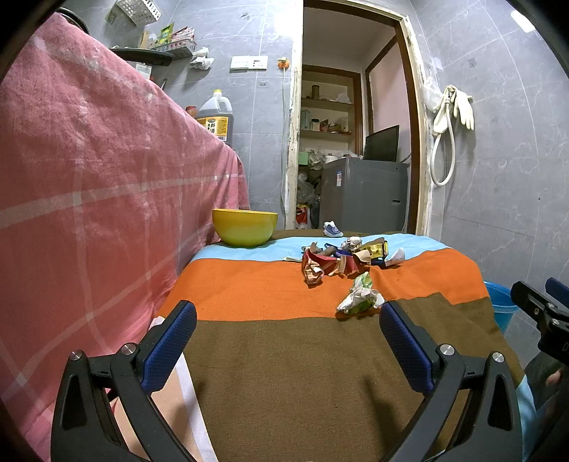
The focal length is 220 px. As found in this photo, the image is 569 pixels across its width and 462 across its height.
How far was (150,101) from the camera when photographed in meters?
0.168

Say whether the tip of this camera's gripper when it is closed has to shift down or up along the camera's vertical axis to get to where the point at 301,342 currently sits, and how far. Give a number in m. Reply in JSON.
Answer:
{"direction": "down", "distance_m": 0.047}

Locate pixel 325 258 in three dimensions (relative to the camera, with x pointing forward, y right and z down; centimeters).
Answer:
(27.6, 5.1, 2.5)

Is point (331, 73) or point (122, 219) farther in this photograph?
point (331, 73)

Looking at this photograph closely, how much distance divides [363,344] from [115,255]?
9.01 inches

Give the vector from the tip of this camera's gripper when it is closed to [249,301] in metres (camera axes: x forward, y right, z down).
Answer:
(0.085, -0.036, 0.029)

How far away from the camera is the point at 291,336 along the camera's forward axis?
0.167m

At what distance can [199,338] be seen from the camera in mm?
155

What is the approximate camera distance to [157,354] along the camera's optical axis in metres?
0.067

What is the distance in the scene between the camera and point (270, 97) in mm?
810

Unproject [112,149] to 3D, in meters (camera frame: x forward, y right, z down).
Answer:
(0.130, -0.147, -0.077)

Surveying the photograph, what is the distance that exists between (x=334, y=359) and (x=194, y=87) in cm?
111.2

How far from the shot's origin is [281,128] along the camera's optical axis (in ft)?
2.778

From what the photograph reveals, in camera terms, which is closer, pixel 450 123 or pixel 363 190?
pixel 450 123

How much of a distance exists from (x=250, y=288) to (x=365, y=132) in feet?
7.365

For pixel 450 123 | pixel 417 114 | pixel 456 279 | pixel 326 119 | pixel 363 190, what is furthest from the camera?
pixel 326 119

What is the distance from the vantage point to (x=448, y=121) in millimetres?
708

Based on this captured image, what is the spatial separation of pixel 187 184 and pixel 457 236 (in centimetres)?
113.7

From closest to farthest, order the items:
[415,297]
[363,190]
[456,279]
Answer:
[415,297]
[456,279]
[363,190]

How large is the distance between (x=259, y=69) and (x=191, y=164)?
2.606 feet

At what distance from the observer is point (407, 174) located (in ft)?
4.226

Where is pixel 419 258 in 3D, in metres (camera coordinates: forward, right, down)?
(0.339, 0.242, 0.035)

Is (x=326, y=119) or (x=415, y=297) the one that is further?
(x=326, y=119)

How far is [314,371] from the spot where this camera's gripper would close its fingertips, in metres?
0.059

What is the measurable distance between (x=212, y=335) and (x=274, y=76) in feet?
3.372

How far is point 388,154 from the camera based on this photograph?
1366 millimetres

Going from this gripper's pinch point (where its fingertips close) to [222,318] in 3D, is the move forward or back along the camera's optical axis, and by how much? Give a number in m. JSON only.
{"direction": "forward", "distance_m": 0.057}
